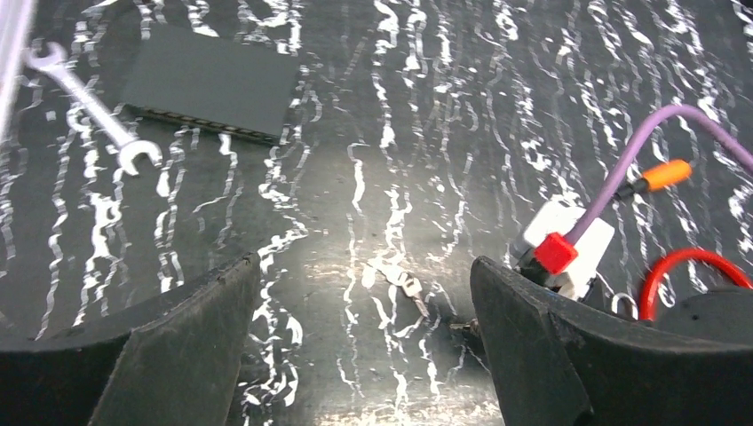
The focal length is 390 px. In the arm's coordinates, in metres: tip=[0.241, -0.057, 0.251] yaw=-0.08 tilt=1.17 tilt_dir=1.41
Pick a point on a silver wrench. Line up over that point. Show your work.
Silver wrench: pixel (131, 146)
Going straight down, the gripper lands at: (320, 303)
Offset right in the picture ~ -0.195 m
Offset up in the picture ~ 0.149 m
Picture right, in the arm's axes = (cos(yaw), sin(yaw)) = (cos(-0.08), sin(-0.08)) = (0.997, -0.080)
Picture up, in the arm's axes = (-sin(yaw), cos(yaw)) = (0.080, 0.997)
Move = offset right * picture right + offset up * picture up = -0.195 * (0.997, -0.080) + 0.149 * (0.080, 0.997) = (-0.182, 0.164) m
Goal = tip + move = (0.241, -0.057) + (-0.182, 0.164) = (0.059, 0.107) m
Length of the move = sqrt((-0.182)**2 + 0.164**2) = 0.245 m
Lined up to begin with (within 0.02 m)? 0.245 >= 0.02, so no
